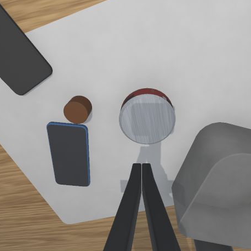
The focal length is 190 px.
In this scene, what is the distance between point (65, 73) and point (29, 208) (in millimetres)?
346

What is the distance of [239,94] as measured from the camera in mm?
282

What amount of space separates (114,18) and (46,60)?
11.6 centimetres

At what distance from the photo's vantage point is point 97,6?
0.24 meters

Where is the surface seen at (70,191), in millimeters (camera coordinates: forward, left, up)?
(417, 118, -143)

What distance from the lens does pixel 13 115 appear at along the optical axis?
1.102ft

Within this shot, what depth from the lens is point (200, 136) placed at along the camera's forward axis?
1.013ft

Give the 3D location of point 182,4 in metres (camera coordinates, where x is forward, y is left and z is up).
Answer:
(0.234, -0.072, 0.152)

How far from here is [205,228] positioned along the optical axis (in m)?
0.35

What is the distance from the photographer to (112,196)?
0.41 metres

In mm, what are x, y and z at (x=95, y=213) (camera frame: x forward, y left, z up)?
(448, 70, -205)

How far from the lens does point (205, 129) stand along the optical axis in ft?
1.00

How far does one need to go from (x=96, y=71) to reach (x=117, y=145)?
13.5 cm

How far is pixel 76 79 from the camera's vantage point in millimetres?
294

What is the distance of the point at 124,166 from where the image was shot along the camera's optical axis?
1.216 feet
